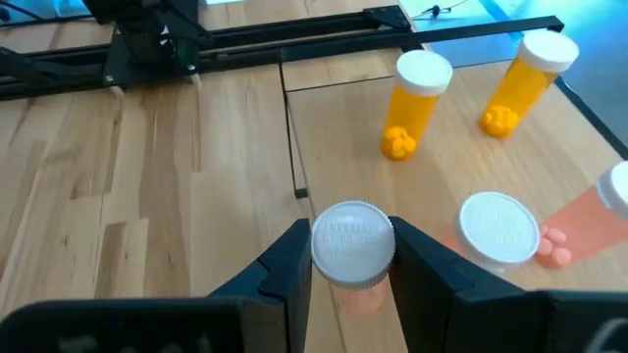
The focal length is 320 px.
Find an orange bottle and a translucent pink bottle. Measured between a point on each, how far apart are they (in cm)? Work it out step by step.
Orange bottle: at (424, 73), depth ≈ 14.8 cm
Translucent pink bottle: at (351, 229), depth ≈ 9.7 cm
Gap in the image plane ≈ 7.5 cm
Depth gap = 14.8 - 9.7 = 5.1 cm
Distance = √(gap in the image plane² + depth gap²) = √(7.5² + 5.1²) = 9.1 cm
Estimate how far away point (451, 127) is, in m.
0.21
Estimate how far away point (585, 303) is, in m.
0.04
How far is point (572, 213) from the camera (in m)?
0.14
